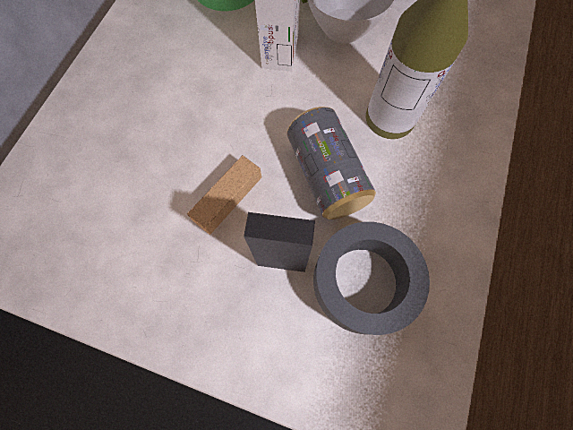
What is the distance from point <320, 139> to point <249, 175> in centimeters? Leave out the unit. 9.4
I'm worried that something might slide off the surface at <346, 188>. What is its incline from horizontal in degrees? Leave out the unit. 9
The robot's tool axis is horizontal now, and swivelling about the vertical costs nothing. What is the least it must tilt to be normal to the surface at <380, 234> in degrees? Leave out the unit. 90
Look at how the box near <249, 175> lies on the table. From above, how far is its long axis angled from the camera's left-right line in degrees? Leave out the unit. 51
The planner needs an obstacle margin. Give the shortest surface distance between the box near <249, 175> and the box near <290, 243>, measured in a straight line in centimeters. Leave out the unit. 5.9
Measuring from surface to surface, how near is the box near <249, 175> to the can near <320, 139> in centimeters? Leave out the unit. 4.6
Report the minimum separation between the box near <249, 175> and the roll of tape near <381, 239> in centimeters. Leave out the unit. 11.9
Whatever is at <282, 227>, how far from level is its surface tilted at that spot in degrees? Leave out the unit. 0
